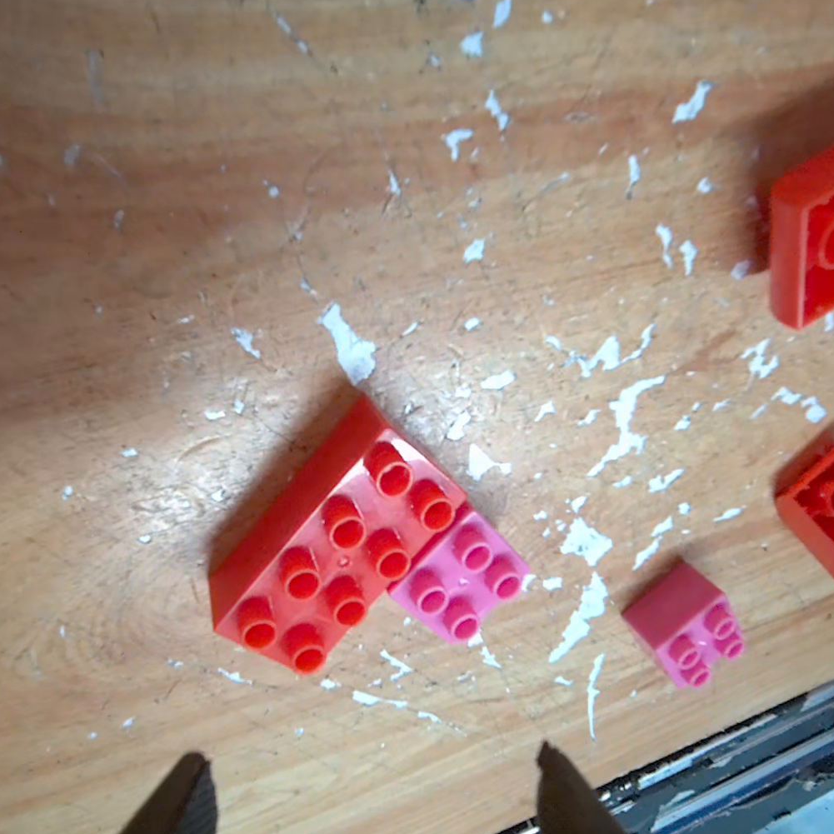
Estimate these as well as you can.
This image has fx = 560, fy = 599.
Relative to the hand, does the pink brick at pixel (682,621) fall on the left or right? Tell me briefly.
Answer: That's right.
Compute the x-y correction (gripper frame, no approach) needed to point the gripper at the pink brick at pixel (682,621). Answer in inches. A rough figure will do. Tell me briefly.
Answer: Move 4 in right and 2 in down.
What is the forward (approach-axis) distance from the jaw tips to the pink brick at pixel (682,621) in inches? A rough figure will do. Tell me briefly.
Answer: Close to 4 in.
